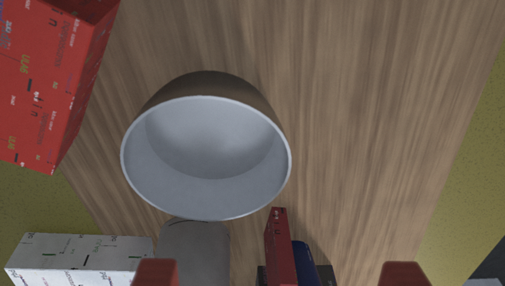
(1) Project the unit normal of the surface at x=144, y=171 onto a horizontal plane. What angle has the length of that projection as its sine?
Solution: 82°
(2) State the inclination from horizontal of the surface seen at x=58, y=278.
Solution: 0°
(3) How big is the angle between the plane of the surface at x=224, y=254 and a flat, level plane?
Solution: 90°
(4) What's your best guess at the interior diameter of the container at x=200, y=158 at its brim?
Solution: 9.9 centimetres
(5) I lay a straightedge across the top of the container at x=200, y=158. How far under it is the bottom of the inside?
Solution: 3.5 centimetres
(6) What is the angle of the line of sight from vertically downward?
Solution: 39°
